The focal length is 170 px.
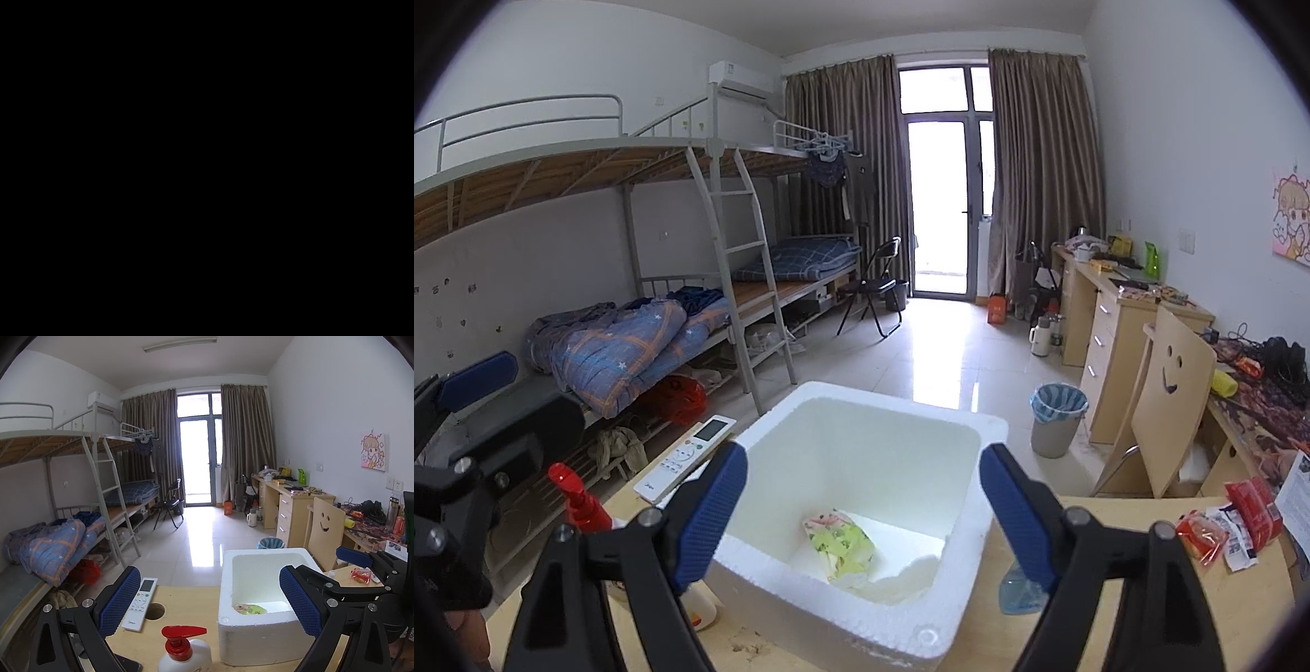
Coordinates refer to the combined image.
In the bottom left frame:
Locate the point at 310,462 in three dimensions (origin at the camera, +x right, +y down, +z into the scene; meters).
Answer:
(1.369, -0.580, 1.905)

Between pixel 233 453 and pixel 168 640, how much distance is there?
3.377 m

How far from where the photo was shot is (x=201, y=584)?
4.561 feet

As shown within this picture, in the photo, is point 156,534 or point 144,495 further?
point 144,495

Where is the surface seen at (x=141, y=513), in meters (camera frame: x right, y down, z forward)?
(-1.142, 0.144, 2.790)

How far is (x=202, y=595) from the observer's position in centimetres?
38.7

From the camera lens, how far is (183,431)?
338.0 cm

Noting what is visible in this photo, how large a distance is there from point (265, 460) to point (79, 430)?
350.5 centimetres

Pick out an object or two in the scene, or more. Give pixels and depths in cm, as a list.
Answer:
- pump bottle [185, 659]: 11.7 cm
- white remote [140, 600]: 34.1 cm

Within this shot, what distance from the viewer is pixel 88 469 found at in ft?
7.628

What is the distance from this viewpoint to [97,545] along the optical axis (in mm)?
1858

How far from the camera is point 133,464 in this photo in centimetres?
339.9

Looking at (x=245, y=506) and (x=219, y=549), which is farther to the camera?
(x=245, y=506)

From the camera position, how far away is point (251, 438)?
3172 mm

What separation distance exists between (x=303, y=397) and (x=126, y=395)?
3.614 metres

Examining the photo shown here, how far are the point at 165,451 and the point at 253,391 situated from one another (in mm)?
2306

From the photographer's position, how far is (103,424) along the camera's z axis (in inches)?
102.60

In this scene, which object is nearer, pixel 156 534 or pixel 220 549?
pixel 220 549
